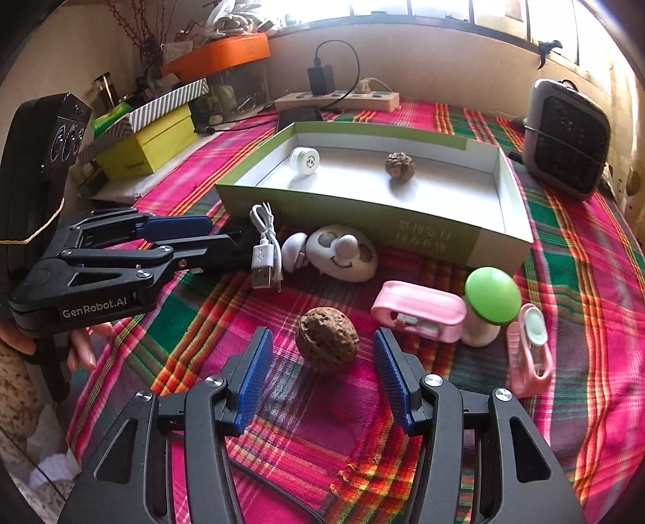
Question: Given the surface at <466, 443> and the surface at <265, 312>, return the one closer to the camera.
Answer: surface at <466, 443>

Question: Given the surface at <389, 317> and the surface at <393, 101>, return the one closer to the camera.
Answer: surface at <389, 317>

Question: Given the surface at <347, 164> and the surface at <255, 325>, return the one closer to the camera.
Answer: surface at <255, 325>

